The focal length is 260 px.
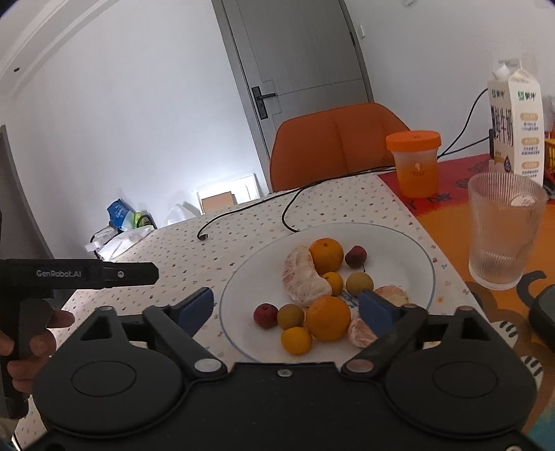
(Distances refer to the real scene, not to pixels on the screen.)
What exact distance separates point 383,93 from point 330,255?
143.3 centimetres

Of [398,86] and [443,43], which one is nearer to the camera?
[443,43]

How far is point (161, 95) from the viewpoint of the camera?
147.7 centimetres

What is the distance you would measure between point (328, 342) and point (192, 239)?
0.394 metres

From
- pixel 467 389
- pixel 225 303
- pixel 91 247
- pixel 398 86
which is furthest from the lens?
pixel 91 247

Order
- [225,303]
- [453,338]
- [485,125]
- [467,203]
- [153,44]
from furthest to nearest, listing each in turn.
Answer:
[153,44] > [485,125] > [467,203] > [225,303] > [453,338]

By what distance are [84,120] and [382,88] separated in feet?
7.263

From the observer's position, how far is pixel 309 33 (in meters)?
1.309

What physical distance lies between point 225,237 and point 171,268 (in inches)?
4.61

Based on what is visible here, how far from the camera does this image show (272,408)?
0.043m

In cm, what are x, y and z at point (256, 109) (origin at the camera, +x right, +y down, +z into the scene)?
(-18.0, -78.1, 154.4)

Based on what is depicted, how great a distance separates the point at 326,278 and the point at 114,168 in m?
2.064

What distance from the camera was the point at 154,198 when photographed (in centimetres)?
180.3

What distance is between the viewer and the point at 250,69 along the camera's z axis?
1.425m

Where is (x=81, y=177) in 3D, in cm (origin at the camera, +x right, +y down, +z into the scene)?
(-175.0, -45.1, 168.1)

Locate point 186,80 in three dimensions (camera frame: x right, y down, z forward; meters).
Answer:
(-0.660, -1.004, 1.442)

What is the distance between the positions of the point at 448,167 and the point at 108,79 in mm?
2169

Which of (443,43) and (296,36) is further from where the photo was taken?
(296,36)

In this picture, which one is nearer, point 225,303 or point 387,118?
point 225,303

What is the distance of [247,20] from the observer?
4.146ft

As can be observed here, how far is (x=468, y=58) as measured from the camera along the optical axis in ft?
1.647

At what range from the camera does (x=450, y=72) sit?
24.83 inches

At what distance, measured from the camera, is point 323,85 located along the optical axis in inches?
57.83
